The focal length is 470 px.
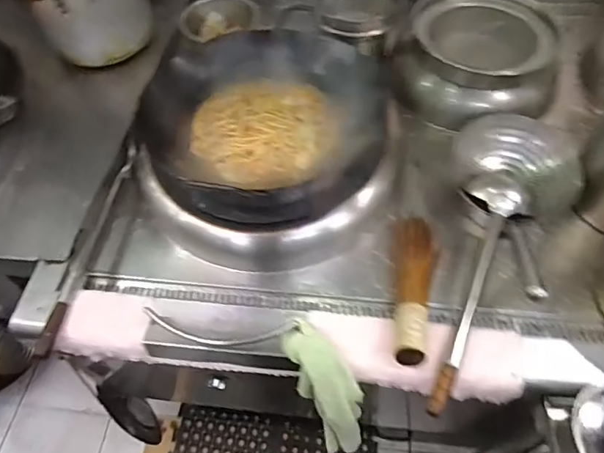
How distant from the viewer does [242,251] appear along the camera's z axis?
91.7 centimetres

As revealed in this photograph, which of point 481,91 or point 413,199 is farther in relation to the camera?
point 481,91

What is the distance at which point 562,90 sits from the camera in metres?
1.16

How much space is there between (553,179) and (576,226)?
11.6 cm

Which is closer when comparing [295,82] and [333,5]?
[295,82]

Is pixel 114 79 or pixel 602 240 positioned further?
pixel 114 79

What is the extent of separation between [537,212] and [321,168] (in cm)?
47.9

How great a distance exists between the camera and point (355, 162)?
2.712ft

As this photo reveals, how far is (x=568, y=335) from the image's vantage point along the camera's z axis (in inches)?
31.71

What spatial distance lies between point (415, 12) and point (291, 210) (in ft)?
2.10

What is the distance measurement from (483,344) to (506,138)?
0.48 meters

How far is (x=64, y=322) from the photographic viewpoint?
76.5 centimetres

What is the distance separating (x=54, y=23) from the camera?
1002 mm

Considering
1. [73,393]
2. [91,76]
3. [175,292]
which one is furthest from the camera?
[73,393]

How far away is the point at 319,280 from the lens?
0.89 meters

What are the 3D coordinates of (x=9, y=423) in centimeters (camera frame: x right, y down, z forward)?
(-92.1, 61.8, 147.5)

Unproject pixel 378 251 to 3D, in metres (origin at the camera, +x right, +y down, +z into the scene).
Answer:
(0.147, 0.047, 0.905)

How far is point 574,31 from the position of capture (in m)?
1.28

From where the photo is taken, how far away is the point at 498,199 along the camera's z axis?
91.8 centimetres

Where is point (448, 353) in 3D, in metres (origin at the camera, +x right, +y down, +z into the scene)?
(0.227, 0.196, 0.734)

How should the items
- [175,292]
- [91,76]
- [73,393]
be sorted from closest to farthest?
[175,292]
[91,76]
[73,393]

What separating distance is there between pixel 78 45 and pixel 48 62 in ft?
0.56

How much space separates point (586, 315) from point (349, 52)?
640 millimetres
